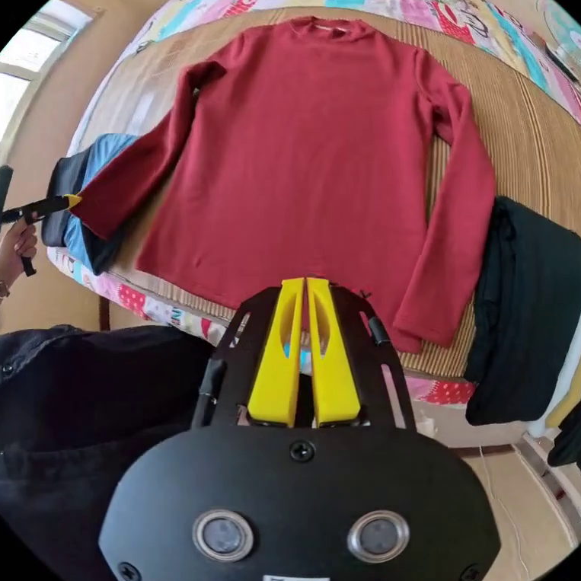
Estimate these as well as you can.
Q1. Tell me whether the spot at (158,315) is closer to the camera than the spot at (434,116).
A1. No.

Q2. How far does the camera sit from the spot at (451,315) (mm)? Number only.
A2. 219

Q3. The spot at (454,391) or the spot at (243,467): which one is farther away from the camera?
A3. spot at (454,391)

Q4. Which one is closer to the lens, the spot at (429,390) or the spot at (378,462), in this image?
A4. spot at (378,462)

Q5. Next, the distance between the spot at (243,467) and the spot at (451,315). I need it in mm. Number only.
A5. 279

